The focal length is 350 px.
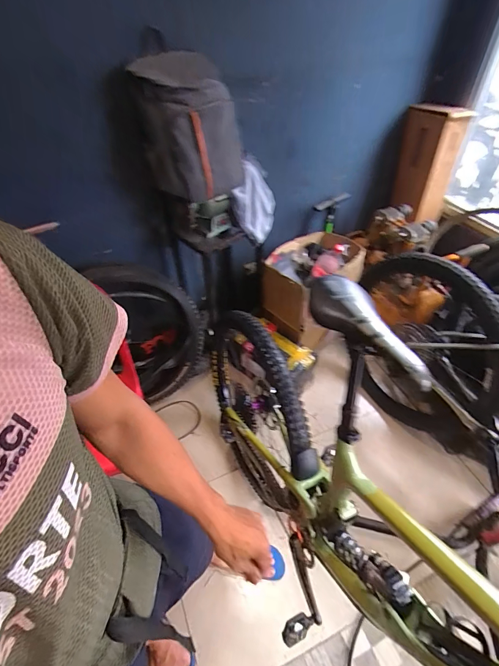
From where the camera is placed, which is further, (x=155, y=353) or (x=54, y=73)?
(x=155, y=353)

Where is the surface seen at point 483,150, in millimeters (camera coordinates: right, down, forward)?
(1403, -1091, 2078)

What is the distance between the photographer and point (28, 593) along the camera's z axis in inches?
9.10

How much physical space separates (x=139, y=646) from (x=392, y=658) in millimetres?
994

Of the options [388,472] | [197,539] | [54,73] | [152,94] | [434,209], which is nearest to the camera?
[197,539]

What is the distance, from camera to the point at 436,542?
569 millimetres

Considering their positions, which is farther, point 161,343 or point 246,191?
point 161,343

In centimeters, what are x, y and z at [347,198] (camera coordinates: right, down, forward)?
(46.3, -64.0, 164.5)

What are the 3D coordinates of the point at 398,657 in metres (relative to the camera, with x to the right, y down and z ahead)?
(0.440, 0.958, 1.024)

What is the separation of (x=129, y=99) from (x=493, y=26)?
129.5 centimetres

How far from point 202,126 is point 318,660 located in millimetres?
1601

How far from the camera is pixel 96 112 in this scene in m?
1.087

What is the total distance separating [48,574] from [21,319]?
17.9 cm

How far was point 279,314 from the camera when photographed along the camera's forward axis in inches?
62.89

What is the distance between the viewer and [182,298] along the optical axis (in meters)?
1.422

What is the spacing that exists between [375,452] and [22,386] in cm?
157.3

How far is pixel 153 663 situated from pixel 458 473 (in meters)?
1.217

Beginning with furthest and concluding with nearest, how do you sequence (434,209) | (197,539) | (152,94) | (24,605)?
1. (434,209)
2. (152,94)
3. (197,539)
4. (24,605)

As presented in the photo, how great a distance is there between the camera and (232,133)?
1109 mm

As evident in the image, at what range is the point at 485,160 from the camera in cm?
220.0

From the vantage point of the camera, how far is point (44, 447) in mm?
231

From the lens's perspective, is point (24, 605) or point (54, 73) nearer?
point (24, 605)

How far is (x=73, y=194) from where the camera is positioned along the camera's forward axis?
1.401 meters
